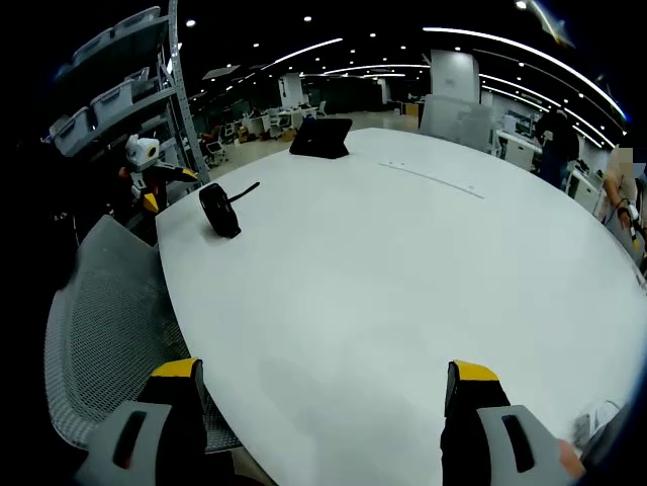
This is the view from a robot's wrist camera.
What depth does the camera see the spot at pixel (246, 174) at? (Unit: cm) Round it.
It's 59 cm away.
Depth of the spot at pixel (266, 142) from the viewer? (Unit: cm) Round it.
393 cm, roughly.
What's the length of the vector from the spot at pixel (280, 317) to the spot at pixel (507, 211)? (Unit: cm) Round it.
~47 cm
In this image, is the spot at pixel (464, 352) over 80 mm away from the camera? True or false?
True
